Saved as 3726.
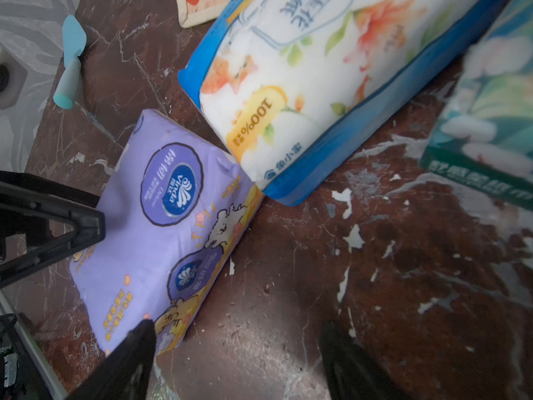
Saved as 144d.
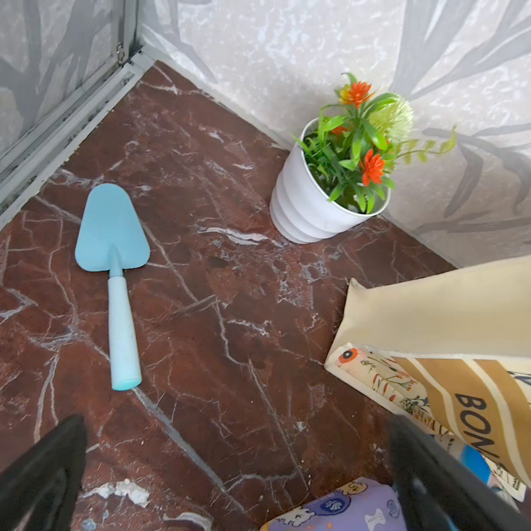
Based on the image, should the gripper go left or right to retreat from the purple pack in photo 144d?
left
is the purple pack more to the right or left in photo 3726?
left
